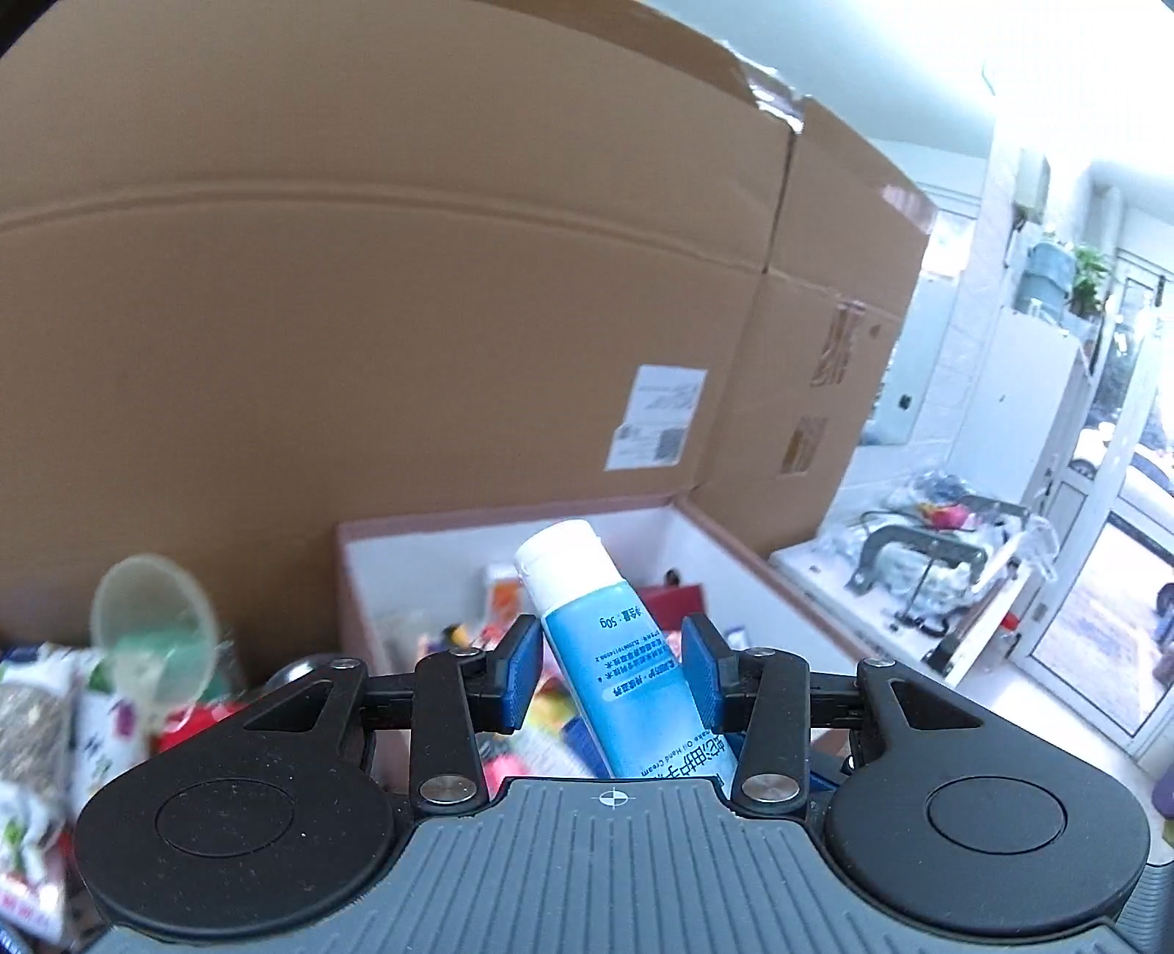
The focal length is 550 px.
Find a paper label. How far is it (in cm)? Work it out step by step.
Position in the image: (666, 395)
Opposite edges: (640, 467), (672, 366)
Span in the image = √((672 − 640)² + (467 − 366)²) = 106 px
Physical span ≈ 9.1 cm
Depth = focal length × physical span ÷ span in the image = 550 × 9.1 ÷ 106 = 47.2 cm
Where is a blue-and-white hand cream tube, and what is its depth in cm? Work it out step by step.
Position in the image: (629, 687)
Opposite edges: (574, 697), (665, 643)
Span in the image = √((665 − 574)² + (697 − 643)²) = 106 px
Physical span ≈ 2.9 cm
Depth = focal length × physical span ÷ span in the image = 550 × 2.9 ÷ 106 = 15.0 cm
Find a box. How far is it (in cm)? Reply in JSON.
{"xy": [323, 266], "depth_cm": 25.1}
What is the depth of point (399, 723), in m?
0.094
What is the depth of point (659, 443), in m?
0.470
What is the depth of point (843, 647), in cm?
36.8
